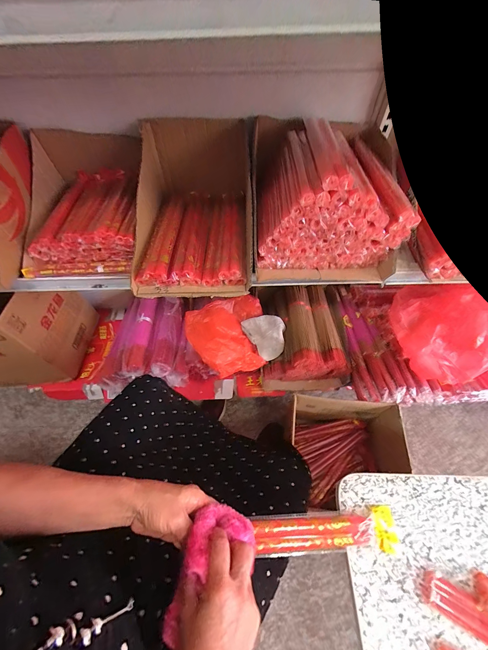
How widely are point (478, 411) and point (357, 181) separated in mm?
1207

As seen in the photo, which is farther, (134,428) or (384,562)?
(134,428)

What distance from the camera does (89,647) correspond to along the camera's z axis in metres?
0.194

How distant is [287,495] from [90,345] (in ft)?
3.688

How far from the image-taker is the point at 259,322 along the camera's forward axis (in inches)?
37.43

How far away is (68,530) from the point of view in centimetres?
30.5

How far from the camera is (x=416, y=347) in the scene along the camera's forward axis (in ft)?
2.596

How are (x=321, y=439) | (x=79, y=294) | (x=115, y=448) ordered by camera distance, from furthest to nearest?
(x=79, y=294) > (x=321, y=439) > (x=115, y=448)

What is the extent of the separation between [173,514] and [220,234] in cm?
60.0

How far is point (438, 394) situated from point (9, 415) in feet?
5.818

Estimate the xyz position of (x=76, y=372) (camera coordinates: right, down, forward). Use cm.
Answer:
(-71.5, 20.0, 108.5)

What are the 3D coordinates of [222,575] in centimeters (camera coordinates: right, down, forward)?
(-2.3, 26.5, 26.9)

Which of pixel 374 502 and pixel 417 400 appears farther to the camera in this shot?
pixel 417 400

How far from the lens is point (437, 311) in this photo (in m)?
0.819

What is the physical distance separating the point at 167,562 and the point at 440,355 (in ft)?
2.952

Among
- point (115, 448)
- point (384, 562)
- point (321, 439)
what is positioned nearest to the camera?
point (384, 562)

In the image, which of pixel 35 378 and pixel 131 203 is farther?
pixel 35 378

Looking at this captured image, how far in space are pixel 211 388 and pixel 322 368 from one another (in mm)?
429

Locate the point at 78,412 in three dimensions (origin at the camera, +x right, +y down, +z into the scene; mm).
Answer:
(-780, 412, 1200)

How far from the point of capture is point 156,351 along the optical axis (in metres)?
0.911

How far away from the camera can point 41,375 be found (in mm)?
1004

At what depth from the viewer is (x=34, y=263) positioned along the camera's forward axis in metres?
0.678

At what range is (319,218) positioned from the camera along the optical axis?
48.7cm
